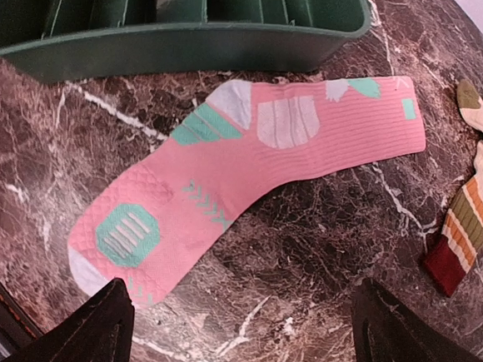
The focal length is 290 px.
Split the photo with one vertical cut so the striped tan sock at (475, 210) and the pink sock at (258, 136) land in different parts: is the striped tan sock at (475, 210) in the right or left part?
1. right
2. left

1

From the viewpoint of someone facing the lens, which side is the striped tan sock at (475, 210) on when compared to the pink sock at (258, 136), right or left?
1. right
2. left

2

